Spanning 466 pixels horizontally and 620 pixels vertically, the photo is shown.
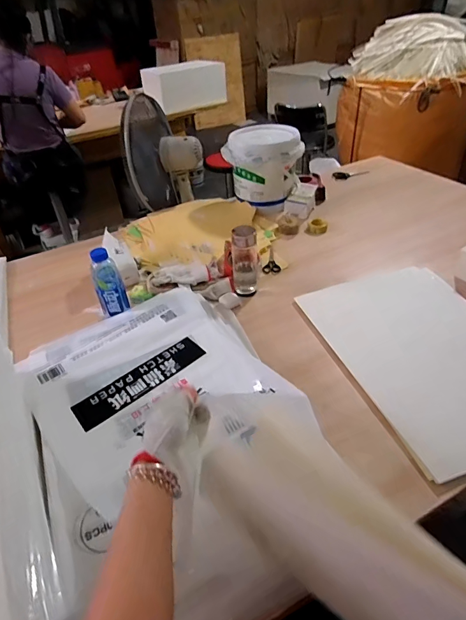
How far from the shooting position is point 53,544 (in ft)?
1.734

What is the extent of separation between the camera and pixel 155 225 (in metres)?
1.280

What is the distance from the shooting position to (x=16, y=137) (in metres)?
1.729

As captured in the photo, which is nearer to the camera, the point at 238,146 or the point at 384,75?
the point at 238,146

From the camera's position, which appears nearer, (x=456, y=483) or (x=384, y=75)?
(x=456, y=483)

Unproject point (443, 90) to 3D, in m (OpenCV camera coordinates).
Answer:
(1.002, -1.054, 1.851)

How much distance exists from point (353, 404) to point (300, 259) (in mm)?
488

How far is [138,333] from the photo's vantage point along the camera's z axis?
845mm

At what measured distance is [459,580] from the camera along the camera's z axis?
0.378 m

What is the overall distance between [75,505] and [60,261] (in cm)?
83.0

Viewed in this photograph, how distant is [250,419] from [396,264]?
2.200 ft

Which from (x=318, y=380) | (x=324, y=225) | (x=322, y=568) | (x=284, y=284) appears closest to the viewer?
(x=322, y=568)

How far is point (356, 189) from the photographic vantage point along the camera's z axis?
5.188ft

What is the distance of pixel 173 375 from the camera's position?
76.5 cm

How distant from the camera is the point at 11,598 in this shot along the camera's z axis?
319 mm

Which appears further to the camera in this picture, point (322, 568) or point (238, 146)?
point (238, 146)

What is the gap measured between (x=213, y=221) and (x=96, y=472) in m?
0.879

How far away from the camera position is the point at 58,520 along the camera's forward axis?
553 mm

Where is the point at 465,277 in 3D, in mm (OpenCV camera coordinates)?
(594, -83, 1008)

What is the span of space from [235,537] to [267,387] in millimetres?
250

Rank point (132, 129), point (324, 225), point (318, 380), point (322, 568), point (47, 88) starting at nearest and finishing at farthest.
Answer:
1. point (322, 568)
2. point (318, 380)
3. point (324, 225)
4. point (132, 129)
5. point (47, 88)

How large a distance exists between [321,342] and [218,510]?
0.459m

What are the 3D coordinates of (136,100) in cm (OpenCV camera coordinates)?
(-35.1, -76.4, 134.6)
